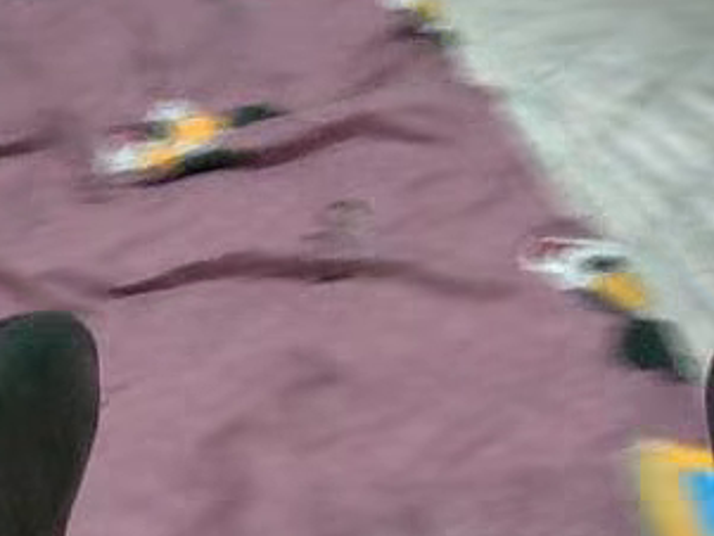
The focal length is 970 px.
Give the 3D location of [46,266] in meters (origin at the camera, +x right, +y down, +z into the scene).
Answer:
(-0.184, 0.000, 0.570)

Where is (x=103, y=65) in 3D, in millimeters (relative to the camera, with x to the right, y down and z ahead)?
(-213, -170, 818)

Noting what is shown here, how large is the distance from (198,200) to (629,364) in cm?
29.5

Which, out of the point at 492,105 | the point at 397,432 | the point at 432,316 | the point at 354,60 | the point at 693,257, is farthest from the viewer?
the point at 354,60

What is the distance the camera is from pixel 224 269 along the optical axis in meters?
0.566

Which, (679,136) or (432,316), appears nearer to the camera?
(432,316)

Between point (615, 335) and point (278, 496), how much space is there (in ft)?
0.682

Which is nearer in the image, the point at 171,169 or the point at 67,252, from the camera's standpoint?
the point at 67,252

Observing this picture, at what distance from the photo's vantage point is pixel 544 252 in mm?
577

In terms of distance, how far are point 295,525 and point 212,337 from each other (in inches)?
5.64

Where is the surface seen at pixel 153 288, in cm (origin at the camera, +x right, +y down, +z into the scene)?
(-11.8, 1.2, 55.9)

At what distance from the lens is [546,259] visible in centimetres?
57.2

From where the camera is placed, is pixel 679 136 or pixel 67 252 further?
pixel 679 136

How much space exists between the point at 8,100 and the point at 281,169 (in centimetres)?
24.5

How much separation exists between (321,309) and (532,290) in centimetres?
11.8

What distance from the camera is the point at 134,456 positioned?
0.433m

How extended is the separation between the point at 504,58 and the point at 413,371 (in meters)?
0.482

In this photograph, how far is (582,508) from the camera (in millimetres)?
385

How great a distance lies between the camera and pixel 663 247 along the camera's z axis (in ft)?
2.093

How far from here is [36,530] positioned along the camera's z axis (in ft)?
0.276

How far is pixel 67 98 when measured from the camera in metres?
0.763

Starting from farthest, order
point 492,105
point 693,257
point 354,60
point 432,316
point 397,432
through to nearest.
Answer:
point 354,60
point 492,105
point 693,257
point 432,316
point 397,432

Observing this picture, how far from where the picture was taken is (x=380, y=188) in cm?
63.4
